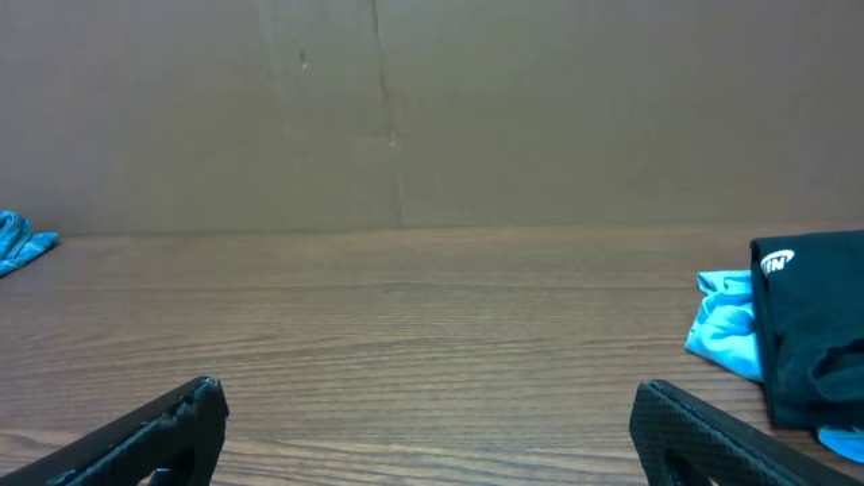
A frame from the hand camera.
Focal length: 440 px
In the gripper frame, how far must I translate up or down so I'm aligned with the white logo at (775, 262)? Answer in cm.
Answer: 8.8cm down
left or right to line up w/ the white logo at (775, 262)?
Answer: right
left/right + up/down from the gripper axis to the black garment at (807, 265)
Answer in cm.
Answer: 28.9cm to the right, 8.3cm down
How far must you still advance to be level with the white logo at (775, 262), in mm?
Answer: 238mm
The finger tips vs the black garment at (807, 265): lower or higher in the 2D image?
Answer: lower
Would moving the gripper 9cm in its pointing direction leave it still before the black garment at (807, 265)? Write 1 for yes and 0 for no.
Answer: 1
